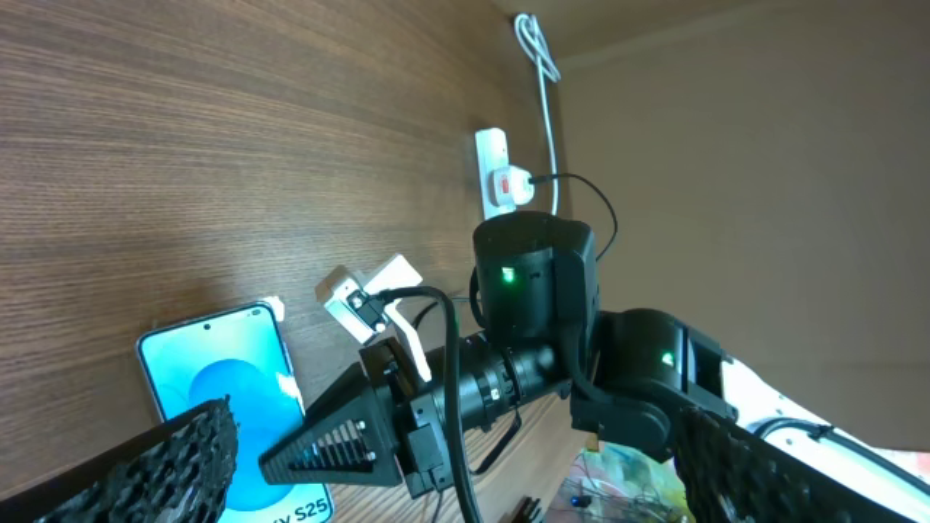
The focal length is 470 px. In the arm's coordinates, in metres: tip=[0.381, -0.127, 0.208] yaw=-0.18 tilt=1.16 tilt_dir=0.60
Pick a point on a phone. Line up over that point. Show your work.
Phone: at (214, 356)
Going straight down, the gripper lands at: (33, 396)
Offset right in the image ≈ 0.073 m
Offset up in the image ≈ 0.021 m
Image right, in the arm's axes = (cos(yaw), sin(yaw)) = (cos(-0.18), sin(-0.18)) = (0.984, -0.179)
Image up, in the arm's axes = (-sin(yaw), cos(yaw)) = (0.179, 0.984)
Move = offset right × image right + offset up × image up = 0.073 × (0.984, -0.179) + 0.021 × (0.179, 0.984) = (0.076, 0.008) m
New position = tip + move = (0.381, -0.127) + (0.076, 0.008) = (0.457, -0.119) m
Length of the move = √(0.076² + 0.008²) = 0.076 m
Lined up to begin with (within 0.02 m)? 0.076 ≥ 0.02, so no
